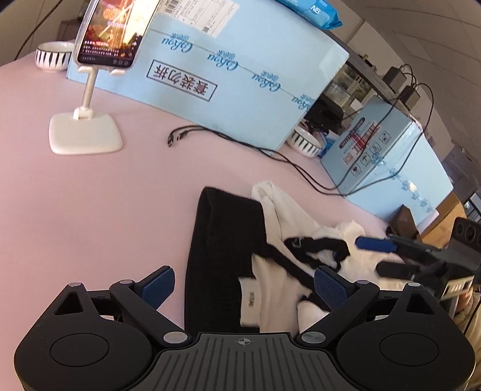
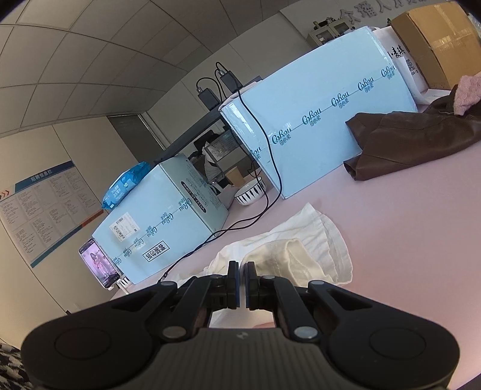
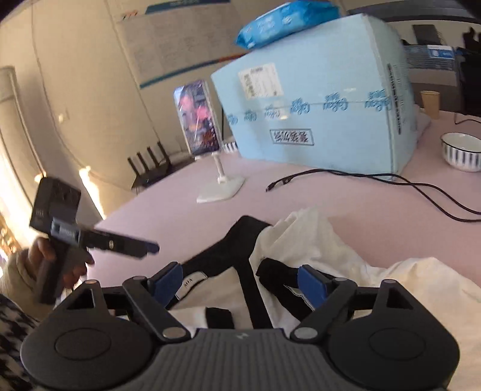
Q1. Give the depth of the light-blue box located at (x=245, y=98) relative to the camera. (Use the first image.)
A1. Around 41.9 cm.

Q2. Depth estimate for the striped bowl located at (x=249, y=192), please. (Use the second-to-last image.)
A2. 70.4 cm, roughly.

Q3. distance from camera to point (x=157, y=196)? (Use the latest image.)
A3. Around 65.8 cm.

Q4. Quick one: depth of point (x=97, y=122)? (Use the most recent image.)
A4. It's about 134.0 cm away.

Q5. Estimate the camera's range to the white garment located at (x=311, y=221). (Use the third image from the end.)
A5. Somewhere near 31.6 cm.

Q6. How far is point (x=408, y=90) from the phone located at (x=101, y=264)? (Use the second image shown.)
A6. 105.5 cm

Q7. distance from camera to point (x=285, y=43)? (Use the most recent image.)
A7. Roughly 32.1 cm from the viewpoint.

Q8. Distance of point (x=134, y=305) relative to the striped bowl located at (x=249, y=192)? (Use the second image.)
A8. Around 64.5 cm.

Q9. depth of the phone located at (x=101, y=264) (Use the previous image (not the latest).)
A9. Somewhere near 61.9 cm.

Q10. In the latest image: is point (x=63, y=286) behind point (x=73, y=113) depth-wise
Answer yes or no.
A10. No.

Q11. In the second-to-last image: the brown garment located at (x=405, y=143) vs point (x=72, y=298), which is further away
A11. Point (x=72, y=298), by depth.

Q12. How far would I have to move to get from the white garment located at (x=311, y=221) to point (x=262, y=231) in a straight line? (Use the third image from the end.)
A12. 8.6 cm

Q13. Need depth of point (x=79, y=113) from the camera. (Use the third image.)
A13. The camera is 124.1 cm from point (x=79, y=113).

